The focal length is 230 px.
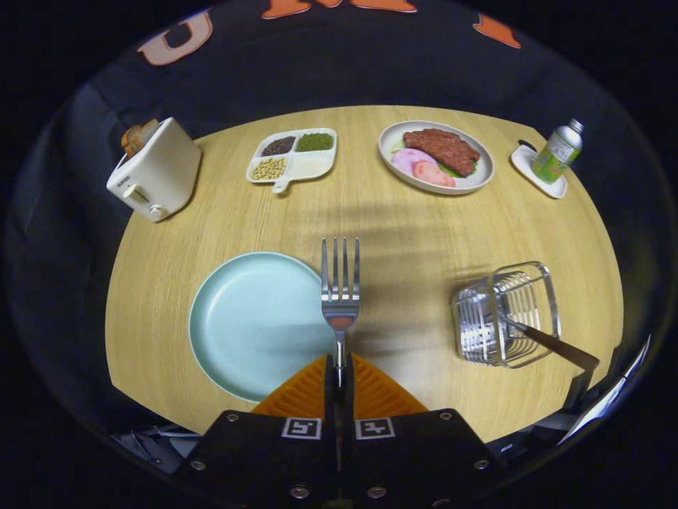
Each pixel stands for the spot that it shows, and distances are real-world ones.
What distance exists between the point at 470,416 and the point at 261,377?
27.3 centimetres

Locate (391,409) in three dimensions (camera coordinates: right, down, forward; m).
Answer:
(0.023, 0.076, 0.076)

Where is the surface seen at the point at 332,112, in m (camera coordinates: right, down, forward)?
(-0.018, -0.414, 0.484)

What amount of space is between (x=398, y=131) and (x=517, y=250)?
12.84 inches

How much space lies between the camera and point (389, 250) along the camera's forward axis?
0.296 meters

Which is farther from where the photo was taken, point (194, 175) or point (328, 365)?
point (194, 175)

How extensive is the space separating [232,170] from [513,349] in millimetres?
604

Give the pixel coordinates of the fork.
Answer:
[340, 296]

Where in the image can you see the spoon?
(554, 344)

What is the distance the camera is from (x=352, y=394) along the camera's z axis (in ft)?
0.299

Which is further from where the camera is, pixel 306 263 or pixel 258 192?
pixel 258 192

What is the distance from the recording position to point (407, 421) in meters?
0.061

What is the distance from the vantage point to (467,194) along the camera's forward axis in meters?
0.320

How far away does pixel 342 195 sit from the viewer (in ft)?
1.144

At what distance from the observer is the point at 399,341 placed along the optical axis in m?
0.244

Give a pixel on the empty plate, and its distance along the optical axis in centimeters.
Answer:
(250, 322), 27.2 centimeters

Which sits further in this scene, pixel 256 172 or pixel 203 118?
pixel 203 118

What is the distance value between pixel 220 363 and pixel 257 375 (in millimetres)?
56

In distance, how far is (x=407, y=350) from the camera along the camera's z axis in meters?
0.237

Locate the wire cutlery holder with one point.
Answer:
(504, 314)

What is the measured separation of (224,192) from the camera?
1.305 feet
